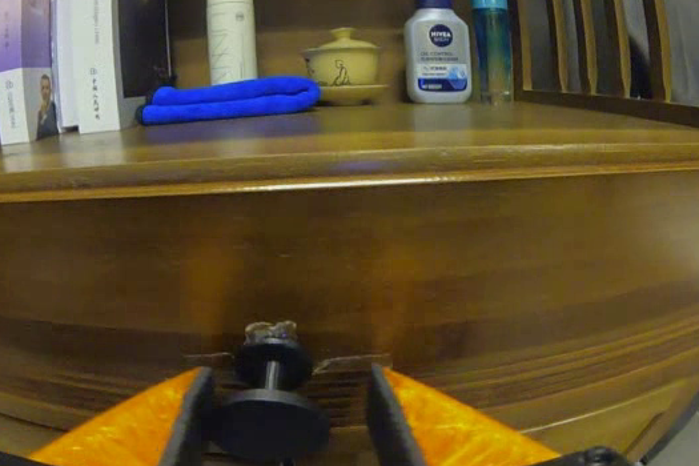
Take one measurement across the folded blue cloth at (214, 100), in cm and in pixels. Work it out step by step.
Actual span ≈ 13.3 cm
Edges: (144, 107), (319, 92)
Span in pixels = √((319 - 144)² + (107 - 92)²) = 176 px
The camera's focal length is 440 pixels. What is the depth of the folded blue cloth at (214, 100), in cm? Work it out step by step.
Distance = focal length · actual span / span in pixels = 440 · 13.3 / 176 = 33.2 cm
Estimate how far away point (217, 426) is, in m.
0.117
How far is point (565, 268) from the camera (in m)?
0.139
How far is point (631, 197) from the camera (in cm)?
13.0
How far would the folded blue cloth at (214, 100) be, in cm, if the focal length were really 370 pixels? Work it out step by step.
Distance = focal length · actual span / span in pixels = 370 · 13.3 / 176 = 28.0 cm
